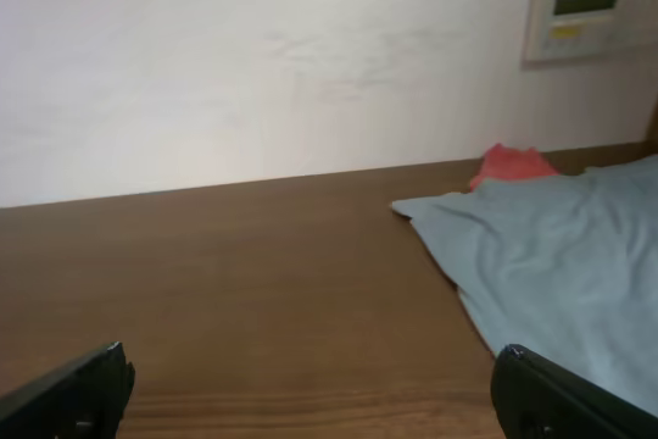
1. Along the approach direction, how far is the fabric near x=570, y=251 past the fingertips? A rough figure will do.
About 10 in.
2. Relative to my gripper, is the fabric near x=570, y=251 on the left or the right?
Right.
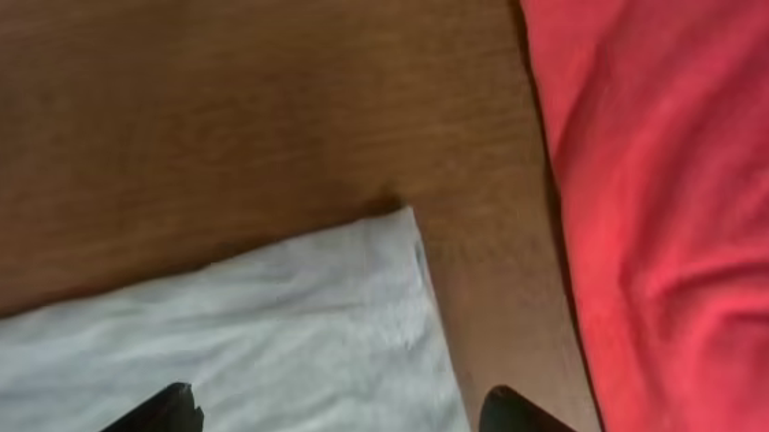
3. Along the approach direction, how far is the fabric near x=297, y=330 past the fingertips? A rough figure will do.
About 3 in.
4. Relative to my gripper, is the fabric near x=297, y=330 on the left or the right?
Left.
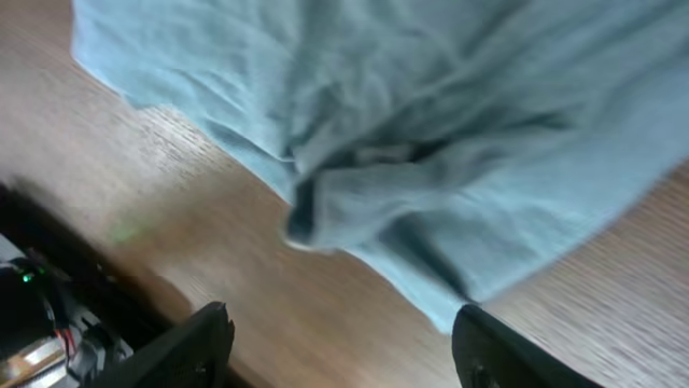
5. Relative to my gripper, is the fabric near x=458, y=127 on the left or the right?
Right.
